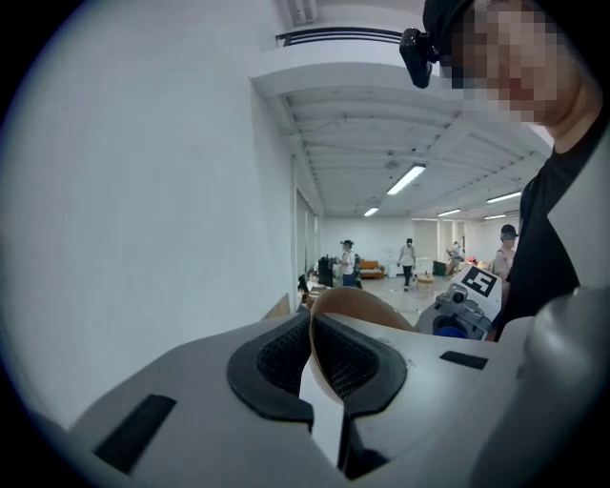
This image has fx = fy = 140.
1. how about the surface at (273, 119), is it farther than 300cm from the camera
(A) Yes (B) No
(B) No
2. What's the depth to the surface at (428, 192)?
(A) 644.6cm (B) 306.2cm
(B) 306.2cm
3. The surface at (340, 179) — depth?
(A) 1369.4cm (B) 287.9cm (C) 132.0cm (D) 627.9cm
(B) 287.9cm
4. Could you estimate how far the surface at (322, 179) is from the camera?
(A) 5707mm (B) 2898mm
(B) 2898mm
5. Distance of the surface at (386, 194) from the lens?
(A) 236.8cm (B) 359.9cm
(B) 359.9cm
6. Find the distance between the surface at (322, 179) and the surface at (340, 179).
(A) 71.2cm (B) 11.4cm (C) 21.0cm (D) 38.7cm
(D) 38.7cm
